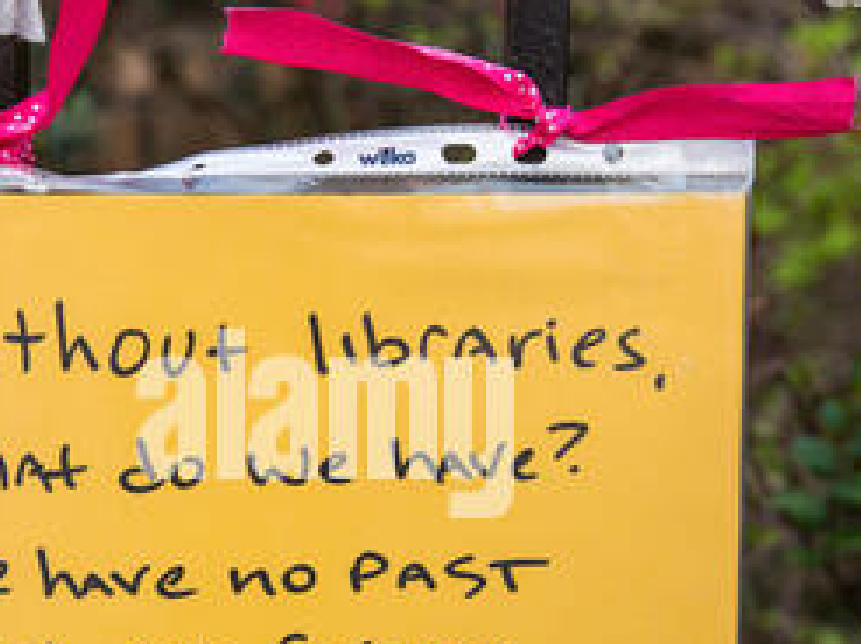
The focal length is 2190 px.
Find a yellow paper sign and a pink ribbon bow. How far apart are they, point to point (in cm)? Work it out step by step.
Yellow paper sign: pixel (288, 551), depth ≈ 71.7 cm
Pink ribbon bow: pixel (523, 92), depth ≈ 70.5 cm
Difference across the image ≈ 16.6 cm
Depth difference = 71.7 − 70.5 = 1.2 cm
Straight-line distance = √(difference across the image² + depth difference²) = √(16.6² + 1.2²) = 16.6 cm
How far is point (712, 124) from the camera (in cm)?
70.2
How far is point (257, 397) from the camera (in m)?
0.71
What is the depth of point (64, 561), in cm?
71.9
